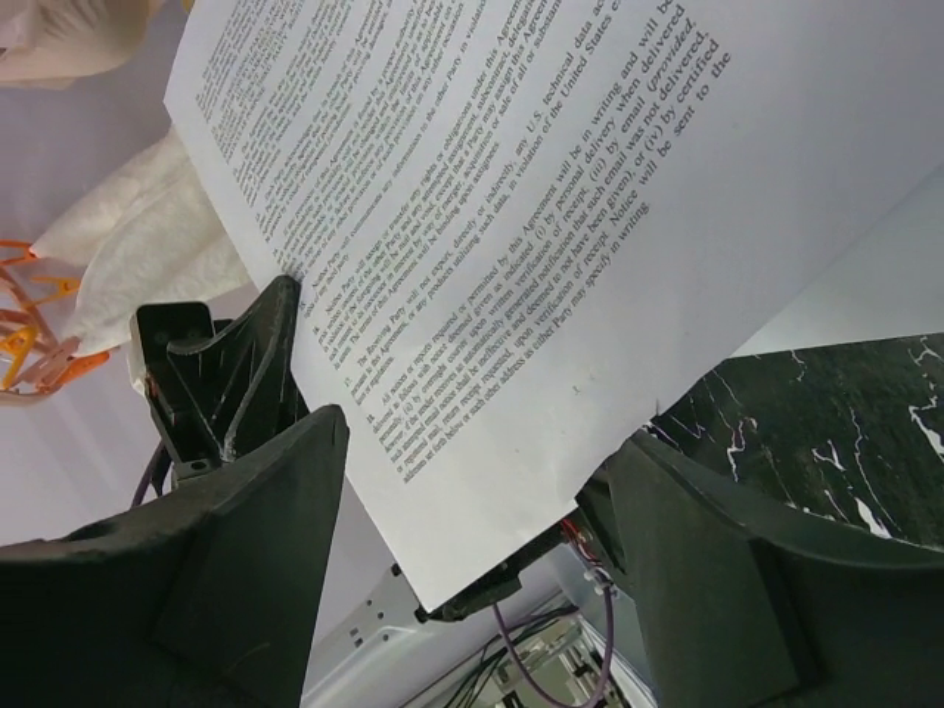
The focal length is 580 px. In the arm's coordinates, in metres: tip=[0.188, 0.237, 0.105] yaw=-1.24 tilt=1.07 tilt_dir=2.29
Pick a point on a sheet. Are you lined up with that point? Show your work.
Sheet: at (486, 192)
Spot straight below the gripper: (602, 358)
Gap right in the image: about -0.060 m
Gap up in the image: about 0.003 m
Image right, in the arm's axes = (cos(yaw), sin(yaw)) = (cos(-1.24), sin(-1.24)) = (0.325, -0.946)
Image up, in the arm's axes = (-sin(yaw), cos(yaw)) = (0.946, 0.325)
Move = gap right * image right + gap up * image up = -0.060 * (0.325, -0.946) + 0.003 * (0.946, 0.325) = (-0.017, 0.058) m
New position = tip + move = (0.188, 0.237) + (-0.017, 0.058) = (0.171, 0.295) m
Length of the move = sqrt((-0.017)^2 + 0.058^2) = 0.060 m
Lined up (within 0.02 m)? 0.060 >= 0.02, so no
